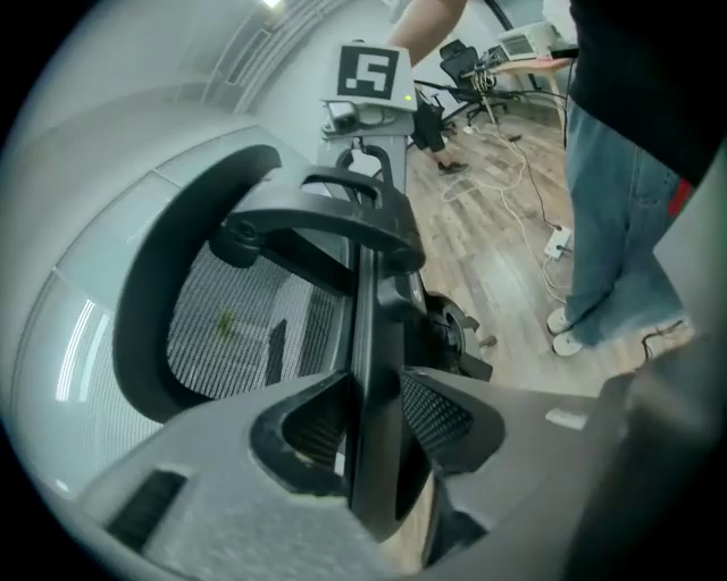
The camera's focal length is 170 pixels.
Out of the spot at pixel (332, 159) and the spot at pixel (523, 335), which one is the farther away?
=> I'd go with the spot at pixel (523, 335).
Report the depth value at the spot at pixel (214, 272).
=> I'd say 94.1cm.
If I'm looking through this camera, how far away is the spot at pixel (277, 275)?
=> Depth: 133.6cm.
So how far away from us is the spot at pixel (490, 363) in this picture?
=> Around 73.4cm.
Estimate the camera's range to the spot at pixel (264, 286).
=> Depth: 120.5cm.
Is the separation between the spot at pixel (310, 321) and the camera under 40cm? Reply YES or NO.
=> NO.
